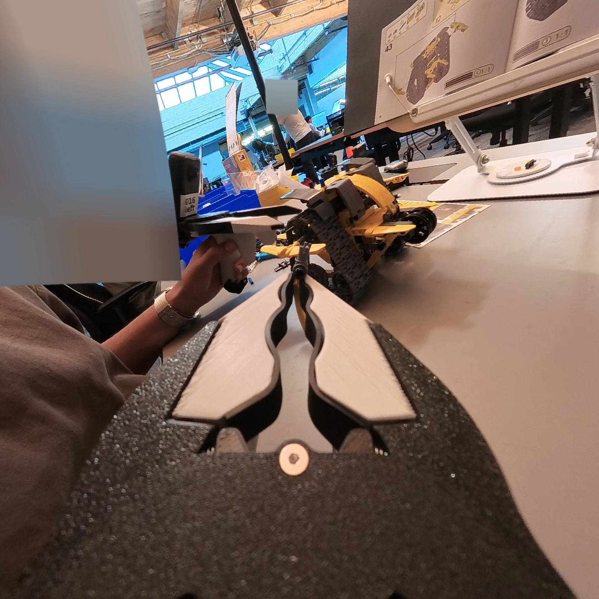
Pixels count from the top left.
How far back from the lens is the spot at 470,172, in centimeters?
46.9 cm
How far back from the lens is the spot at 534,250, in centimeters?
24.9 cm
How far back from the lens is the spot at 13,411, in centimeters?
19.3 cm
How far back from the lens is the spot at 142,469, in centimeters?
5.4 cm
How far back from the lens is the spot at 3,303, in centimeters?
23.4 cm
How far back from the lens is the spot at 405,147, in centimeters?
361.9 cm
